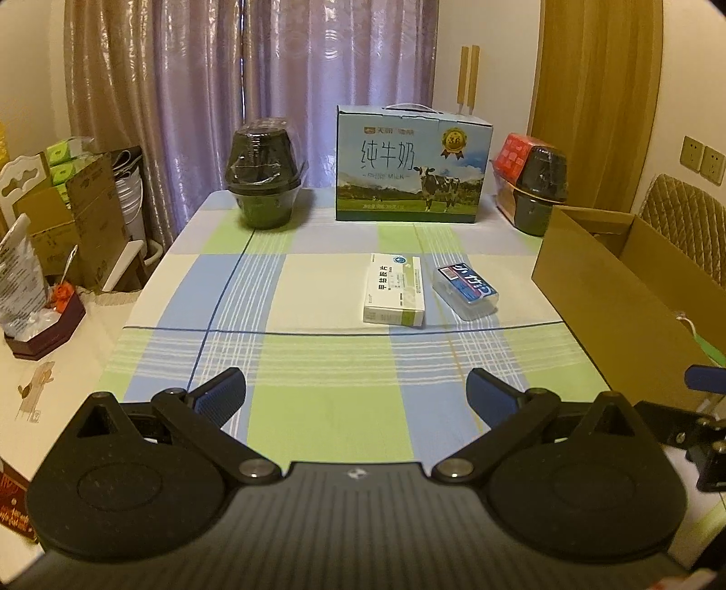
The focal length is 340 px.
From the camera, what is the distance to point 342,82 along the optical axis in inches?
48.88

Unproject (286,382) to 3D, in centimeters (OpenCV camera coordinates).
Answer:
(-7.0, 9.2, 32.2)

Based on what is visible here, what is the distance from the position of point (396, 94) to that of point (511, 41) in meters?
0.686

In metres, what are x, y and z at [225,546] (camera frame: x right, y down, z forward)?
(-0.020, 0.040, 0.038)

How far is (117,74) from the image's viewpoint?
3.414 feet

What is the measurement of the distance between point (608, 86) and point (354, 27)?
1.007 metres

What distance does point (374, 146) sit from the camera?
0.522 m

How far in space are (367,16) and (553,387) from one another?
1461mm

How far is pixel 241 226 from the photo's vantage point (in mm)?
576

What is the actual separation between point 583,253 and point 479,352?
0.603ft

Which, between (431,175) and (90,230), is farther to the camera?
(90,230)

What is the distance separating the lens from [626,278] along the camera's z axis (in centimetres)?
28.1

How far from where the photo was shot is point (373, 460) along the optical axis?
25.9cm

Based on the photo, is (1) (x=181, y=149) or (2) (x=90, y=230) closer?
(2) (x=90, y=230)

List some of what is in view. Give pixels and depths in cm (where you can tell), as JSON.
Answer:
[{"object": "milk carton box", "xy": [412, 166], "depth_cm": 54.6}, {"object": "open cardboard box", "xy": [604, 291], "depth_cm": 32.0}, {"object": "quilted chair", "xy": [690, 227]}]

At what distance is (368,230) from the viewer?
0.578 meters

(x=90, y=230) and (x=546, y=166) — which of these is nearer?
(x=546, y=166)

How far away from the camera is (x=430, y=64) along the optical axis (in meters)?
1.201
